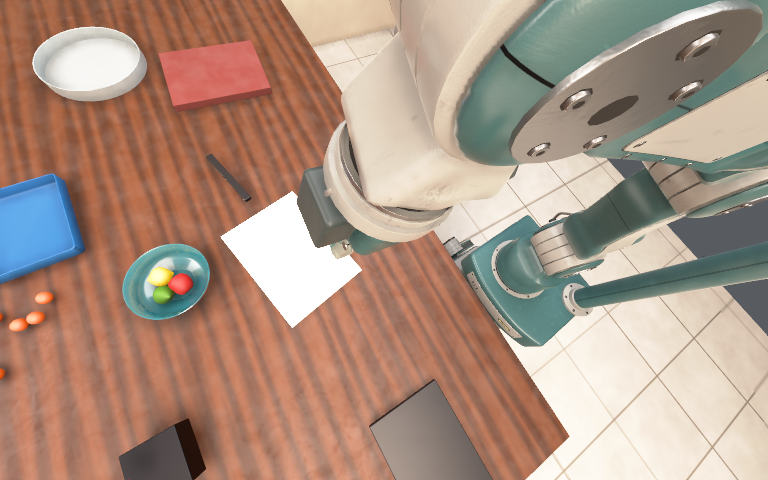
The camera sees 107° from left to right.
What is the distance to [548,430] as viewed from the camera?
0.68 metres

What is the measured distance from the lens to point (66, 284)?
63.7cm

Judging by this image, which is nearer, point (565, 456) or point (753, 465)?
point (565, 456)

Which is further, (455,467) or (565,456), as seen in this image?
(565,456)

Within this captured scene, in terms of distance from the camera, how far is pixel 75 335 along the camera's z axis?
1.988 feet

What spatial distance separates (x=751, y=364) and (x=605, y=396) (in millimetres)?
1065

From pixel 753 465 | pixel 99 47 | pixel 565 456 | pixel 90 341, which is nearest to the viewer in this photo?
pixel 90 341

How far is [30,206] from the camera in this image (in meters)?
0.68

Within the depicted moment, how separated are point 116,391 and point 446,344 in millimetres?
721

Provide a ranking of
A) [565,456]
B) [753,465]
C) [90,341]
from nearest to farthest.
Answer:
[90,341] → [565,456] → [753,465]

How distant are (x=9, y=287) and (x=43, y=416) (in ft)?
0.96

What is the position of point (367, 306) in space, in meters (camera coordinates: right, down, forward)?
(-0.042, 0.169, 0.718)

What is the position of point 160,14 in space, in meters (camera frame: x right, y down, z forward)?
(-0.762, -0.769, 0.966)

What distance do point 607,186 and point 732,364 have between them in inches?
50.49

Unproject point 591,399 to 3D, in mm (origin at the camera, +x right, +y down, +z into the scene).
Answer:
(1103, 848, 1505)

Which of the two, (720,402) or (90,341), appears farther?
(720,402)

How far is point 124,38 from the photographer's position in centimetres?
88.5

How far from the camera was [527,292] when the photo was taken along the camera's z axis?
728 millimetres

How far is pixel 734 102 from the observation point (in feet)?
0.32

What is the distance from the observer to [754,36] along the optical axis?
0.05m

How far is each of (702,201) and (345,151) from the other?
0.34 metres

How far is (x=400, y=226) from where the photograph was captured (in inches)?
5.05

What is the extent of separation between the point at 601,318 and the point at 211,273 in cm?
201.7
